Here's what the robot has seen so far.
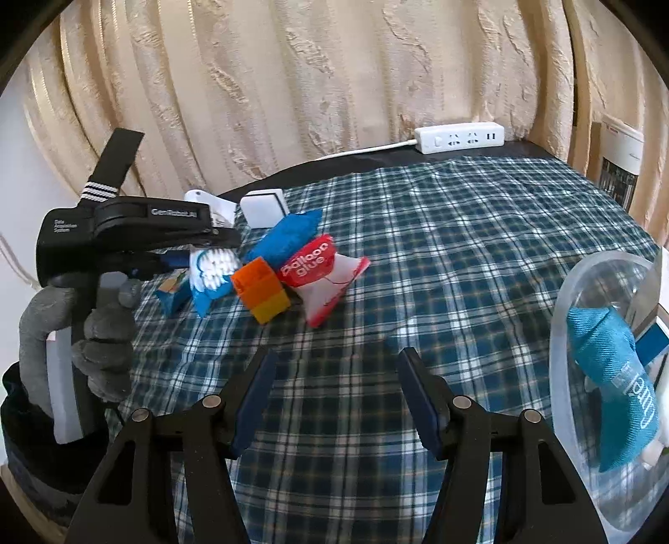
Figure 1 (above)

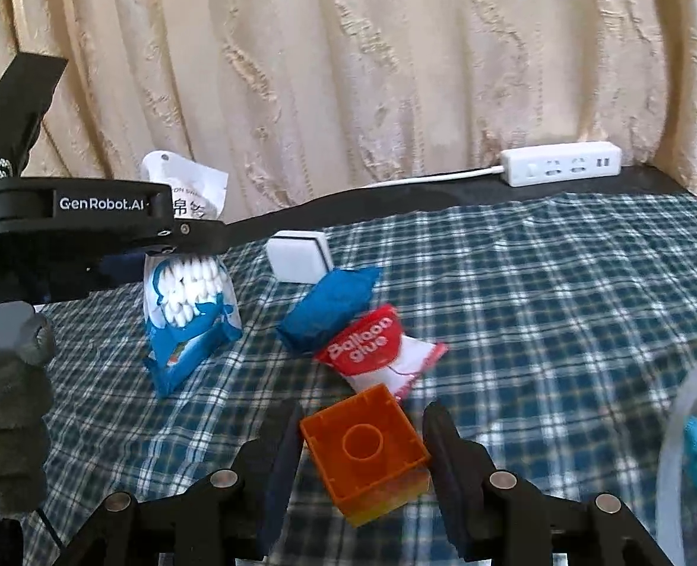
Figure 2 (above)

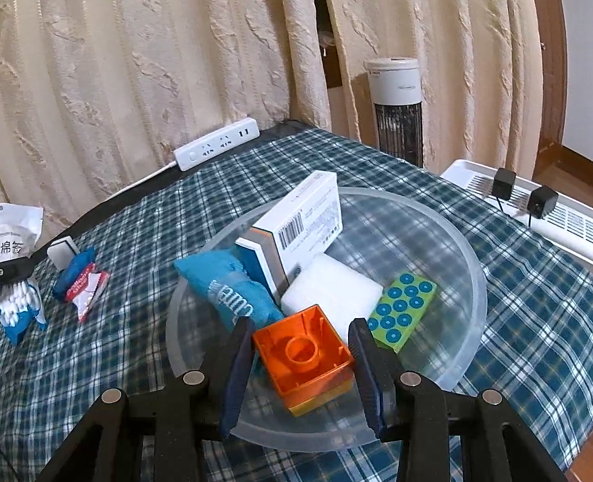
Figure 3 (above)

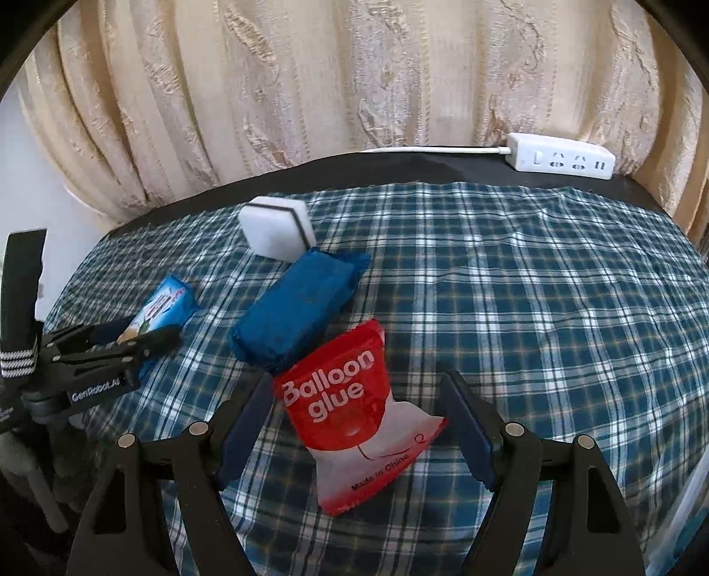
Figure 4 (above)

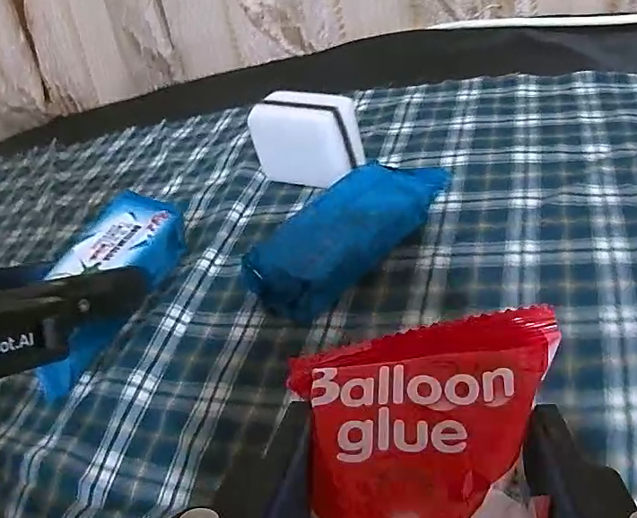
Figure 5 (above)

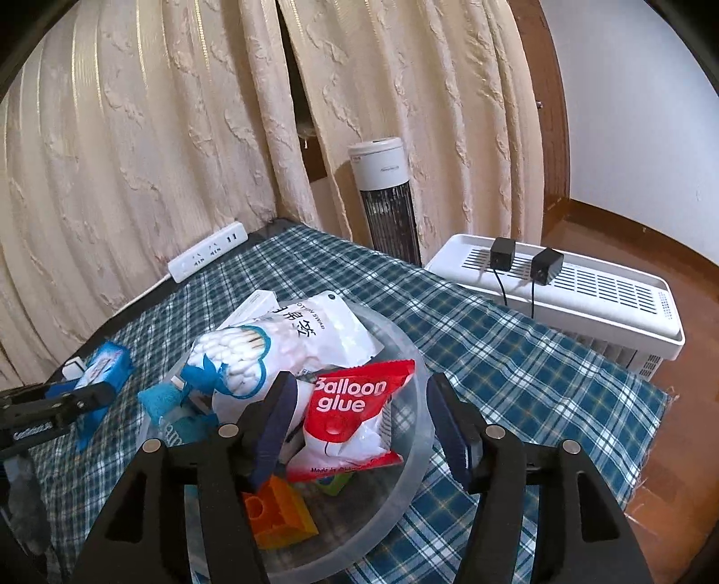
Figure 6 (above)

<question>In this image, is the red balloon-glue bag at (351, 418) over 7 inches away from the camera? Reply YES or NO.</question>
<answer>NO</answer>
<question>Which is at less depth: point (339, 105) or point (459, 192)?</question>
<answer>point (339, 105)</answer>
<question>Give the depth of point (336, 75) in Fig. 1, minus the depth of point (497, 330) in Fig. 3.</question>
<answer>7.0 inches</answer>
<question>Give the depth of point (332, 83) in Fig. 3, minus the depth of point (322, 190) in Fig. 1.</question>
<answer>8.3 inches</answer>
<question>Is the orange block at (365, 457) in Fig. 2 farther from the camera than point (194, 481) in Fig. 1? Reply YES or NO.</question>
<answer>YES</answer>
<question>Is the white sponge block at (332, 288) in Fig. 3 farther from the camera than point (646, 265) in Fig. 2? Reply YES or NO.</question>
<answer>NO</answer>
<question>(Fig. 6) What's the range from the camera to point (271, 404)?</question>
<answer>~3.6 inches</answer>
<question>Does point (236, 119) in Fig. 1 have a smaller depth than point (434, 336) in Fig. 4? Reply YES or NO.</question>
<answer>NO</answer>
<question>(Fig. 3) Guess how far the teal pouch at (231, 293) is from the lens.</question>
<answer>~6.9 inches</answer>
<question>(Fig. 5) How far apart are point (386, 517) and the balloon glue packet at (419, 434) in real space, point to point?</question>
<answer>~0.7 inches</answer>
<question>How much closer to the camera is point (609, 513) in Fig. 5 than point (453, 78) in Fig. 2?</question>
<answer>13.0 inches</answer>
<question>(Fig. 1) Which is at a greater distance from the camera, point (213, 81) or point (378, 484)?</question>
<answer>point (213, 81)</answer>
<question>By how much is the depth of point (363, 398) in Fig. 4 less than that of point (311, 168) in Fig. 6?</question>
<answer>18.0 inches</answer>
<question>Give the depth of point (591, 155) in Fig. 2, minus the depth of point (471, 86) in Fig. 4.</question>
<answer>6.6 inches</answer>
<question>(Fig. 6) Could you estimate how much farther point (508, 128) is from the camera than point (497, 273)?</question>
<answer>~12.0 inches</answer>
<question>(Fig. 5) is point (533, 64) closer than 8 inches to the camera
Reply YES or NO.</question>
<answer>NO</answer>
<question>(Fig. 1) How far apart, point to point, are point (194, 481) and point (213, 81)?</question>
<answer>~20.9 inches</answer>
